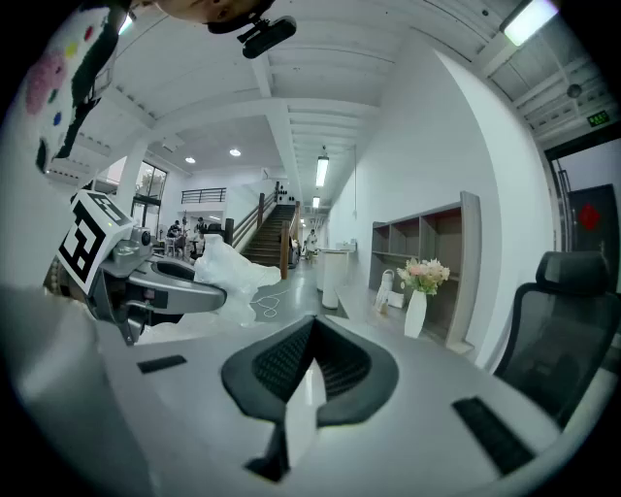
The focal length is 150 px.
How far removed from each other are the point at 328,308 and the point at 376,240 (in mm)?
1089

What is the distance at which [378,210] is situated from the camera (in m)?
1.404

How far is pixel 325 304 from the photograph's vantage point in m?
1.824

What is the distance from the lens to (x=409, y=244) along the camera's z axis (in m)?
0.886

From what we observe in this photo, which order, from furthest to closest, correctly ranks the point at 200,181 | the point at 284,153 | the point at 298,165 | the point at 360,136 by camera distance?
1. the point at 200,181
2. the point at 298,165
3. the point at 284,153
4. the point at 360,136

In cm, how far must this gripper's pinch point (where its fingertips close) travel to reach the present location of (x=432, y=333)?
75.3

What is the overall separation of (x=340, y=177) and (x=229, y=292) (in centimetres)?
375.8

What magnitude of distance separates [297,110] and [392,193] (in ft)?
5.737

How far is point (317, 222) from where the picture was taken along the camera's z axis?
15.107 feet

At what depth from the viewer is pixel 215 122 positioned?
2.174m

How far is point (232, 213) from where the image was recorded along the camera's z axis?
133.26 inches

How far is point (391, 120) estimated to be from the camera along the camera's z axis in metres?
1.000

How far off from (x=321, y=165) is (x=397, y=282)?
2303mm

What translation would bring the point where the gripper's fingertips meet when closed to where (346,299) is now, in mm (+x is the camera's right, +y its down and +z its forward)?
(242, 324, 865)

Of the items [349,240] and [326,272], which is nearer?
[326,272]

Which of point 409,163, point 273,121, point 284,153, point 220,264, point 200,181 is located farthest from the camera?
point 200,181

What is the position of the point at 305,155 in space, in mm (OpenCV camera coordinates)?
(-168, -1864, 2744)

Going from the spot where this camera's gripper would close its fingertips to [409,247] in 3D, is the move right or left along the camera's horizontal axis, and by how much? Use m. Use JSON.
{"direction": "right", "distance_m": 0.662}

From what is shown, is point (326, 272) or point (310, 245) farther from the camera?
point (310, 245)

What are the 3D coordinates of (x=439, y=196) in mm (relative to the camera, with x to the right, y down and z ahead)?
(674, -263, 617)

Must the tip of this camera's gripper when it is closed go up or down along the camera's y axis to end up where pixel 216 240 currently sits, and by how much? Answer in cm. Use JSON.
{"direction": "up", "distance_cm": 5.9}

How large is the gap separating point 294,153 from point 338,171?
1.143 m

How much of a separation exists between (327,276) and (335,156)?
237.5 centimetres

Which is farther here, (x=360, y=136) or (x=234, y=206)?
(x=234, y=206)

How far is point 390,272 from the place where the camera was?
992 mm

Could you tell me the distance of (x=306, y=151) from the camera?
261.6 centimetres

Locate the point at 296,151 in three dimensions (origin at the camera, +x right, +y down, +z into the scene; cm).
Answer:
(-33.8, -188.2, 262.5)
